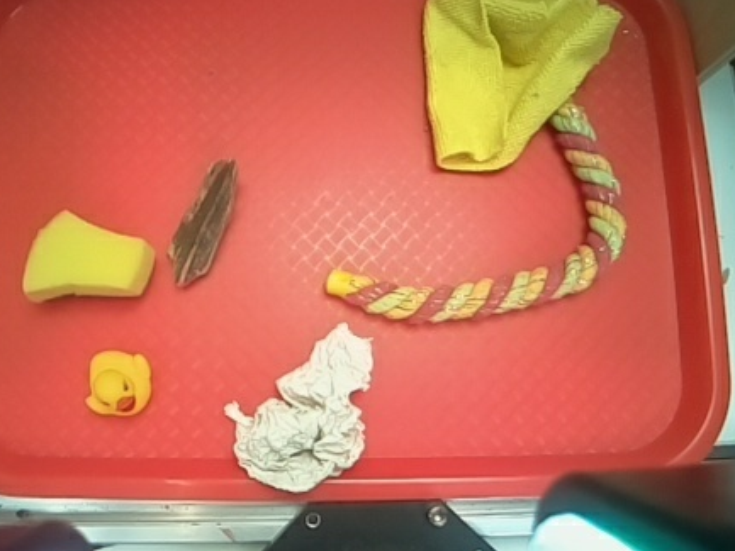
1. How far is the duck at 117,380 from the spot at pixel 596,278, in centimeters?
24.5
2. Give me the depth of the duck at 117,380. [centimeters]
25.0
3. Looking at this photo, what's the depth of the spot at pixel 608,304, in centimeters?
30.2
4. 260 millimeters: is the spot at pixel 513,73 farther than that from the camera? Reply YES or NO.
YES
